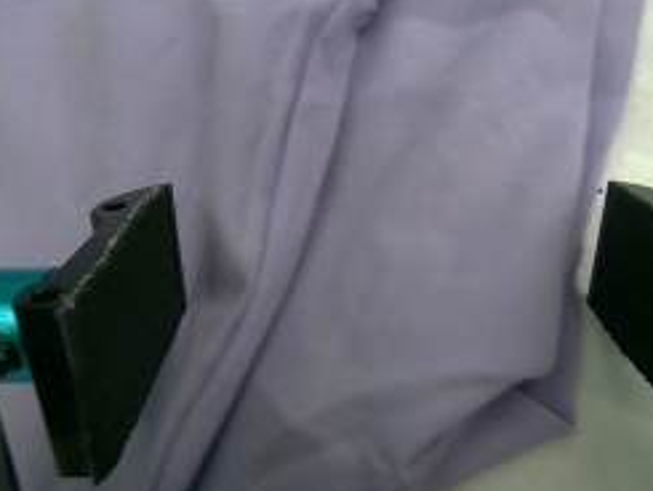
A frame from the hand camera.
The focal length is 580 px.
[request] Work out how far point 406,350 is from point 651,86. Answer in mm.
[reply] about 79 mm
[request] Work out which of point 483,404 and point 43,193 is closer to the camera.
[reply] point 483,404
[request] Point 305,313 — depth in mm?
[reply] about 93 mm
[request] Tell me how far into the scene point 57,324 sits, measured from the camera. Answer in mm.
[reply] about 65 mm
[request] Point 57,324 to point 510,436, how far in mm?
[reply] about 67 mm
